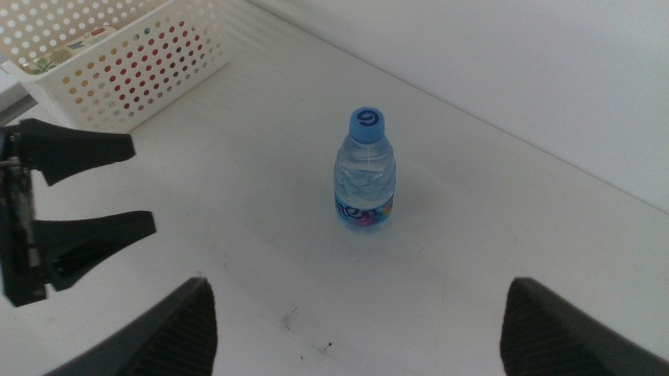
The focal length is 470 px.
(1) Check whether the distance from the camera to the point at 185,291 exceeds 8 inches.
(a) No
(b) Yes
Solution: a
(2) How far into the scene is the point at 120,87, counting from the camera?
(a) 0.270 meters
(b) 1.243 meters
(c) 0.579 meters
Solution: c
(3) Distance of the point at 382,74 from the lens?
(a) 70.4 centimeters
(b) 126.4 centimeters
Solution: a
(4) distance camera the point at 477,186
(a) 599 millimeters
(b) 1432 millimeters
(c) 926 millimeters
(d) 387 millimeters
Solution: a
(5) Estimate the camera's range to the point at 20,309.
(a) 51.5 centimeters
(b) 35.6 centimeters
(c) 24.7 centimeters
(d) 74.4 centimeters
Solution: a
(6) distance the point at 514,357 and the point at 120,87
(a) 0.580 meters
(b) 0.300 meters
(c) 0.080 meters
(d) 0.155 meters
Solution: a
